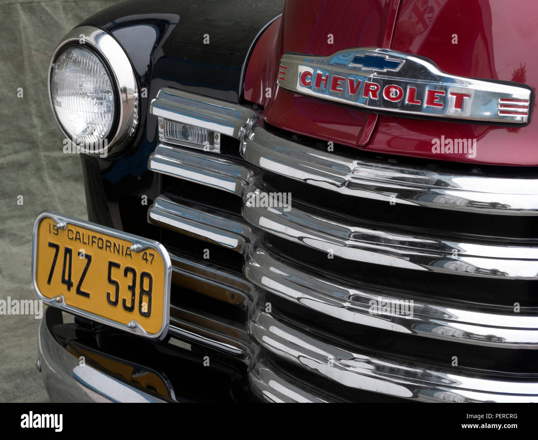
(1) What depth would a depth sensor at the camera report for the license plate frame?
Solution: 169 centimetres.
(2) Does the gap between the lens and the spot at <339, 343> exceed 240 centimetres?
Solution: Nope.
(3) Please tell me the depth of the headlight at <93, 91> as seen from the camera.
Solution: 183 centimetres.
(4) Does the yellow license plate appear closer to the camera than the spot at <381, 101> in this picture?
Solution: Nope.
